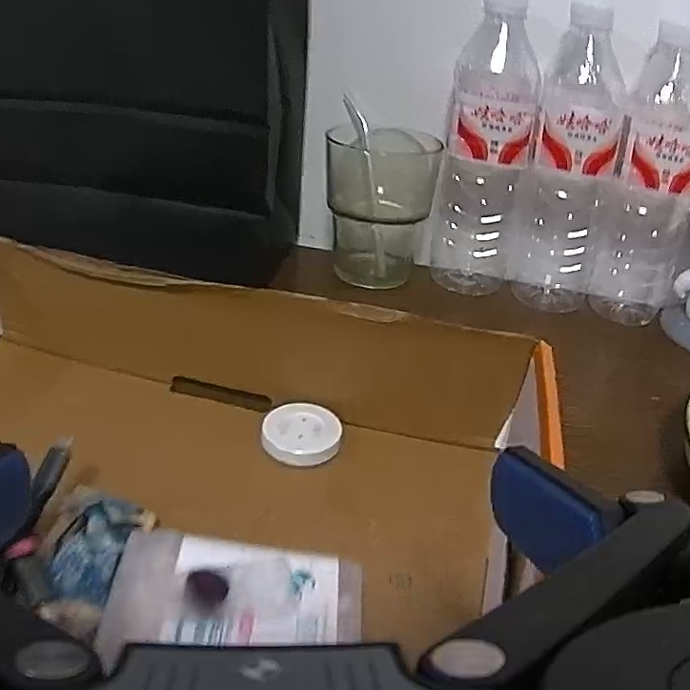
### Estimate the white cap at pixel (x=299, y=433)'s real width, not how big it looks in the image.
The white cap at pixel (x=299, y=433): about 41 mm.

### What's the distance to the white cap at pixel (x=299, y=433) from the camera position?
357 mm or so.

